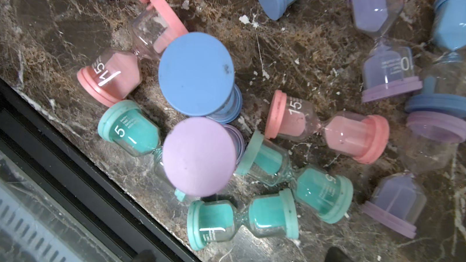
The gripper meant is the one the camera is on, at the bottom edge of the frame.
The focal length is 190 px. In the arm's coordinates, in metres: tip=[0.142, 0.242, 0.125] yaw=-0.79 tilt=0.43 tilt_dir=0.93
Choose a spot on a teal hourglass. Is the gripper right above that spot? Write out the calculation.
Teal hourglass: at (242, 219)
Going straight down, the gripper lands at: (248, 194)
Gap right in the picture ≈ -0.004 m
Gap up in the picture ≈ -0.017 m
Picture right, in the arm's axes = (cos(yaw), sin(yaw)) = (cos(-0.79), sin(-0.79)) = (0.704, -0.710)
Picture up, in the arm's axes = (-sin(yaw), cos(yaw)) = (0.710, 0.704)
Move = gap right · picture right + gap up · picture up = -0.004 · (0.704, -0.710) + (-0.017) · (0.710, 0.704) = (-0.015, -0.009) m
Target = tip + move = (0.142, 0.242) + (-0.015, -0.009) = (0.127, 0.233) m
Length of the move = √((-0.015)² + (-0.009)²) = 0.017 m
Lined up (within 0.02 m)? 0.017 < 0.02, so yes
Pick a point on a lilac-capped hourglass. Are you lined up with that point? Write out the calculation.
Lilac-capped hourglass: at (199, 156)
Going straight down, the gripper lands at: (248, 194)
Gap right in the picture ≈ -0.024 m
Gap up in the picture ≈ 0.045 m
Picture right, in the arm's axes = (cos(yaw), sin(yaw)) = (cos(-0.79), sin(-0.79)) = (0.704, -0.710)
Picture up, in the arm's axes = (-sin(yaw), cos(yaw)) = (0.710, 0.704)
Move = gap right · picture right + gap up · picture up = -0.024 · (0.704, -0.710) + 0.045 · (0.710, 0.704) = (0.015, 0.049) m
Target = tip + move = (0.142, 0.242) + (0.015, 0.049) = (0.157, 0.291) m
Length of the move = √(0.015² + 0.049²) = 0.051 m
Lined up (within 0.02 m)? 0.051 ≥ 0.02, so no
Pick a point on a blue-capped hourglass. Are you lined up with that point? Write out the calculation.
Blue-capped hourglass: at (197, 73)
Going straight down, the gripper lands at: (248, 194)
Gap right in the picture ≈ -0.027 m
Gap up in the picture ≈ 0.088 m
Picture right, in the arm's axes = (cos(yaw), sin(yaw)) = (cos(-0.79), sin(-0.79)) = (0.704, -0.710)
Picture up, in the arm's axes = (-sin(yaw), cos(yaw)) = (0.710, 0.704)
Move = gap right · picture right + gap up · picture up = -0.027 · (0.704, -0.710) + 0.088 · (0.710, 0.704) = (0.043, 0.081) m
Target = tip + move = (0.142, 0.242) + (0.043, 0.081) = (0.185, 0.323) m
Length of the move = √(0.043² + 0.081²) = 0.092 m
Lined up (within 0.02 m)? 0.092 ≥ 0.02, so no
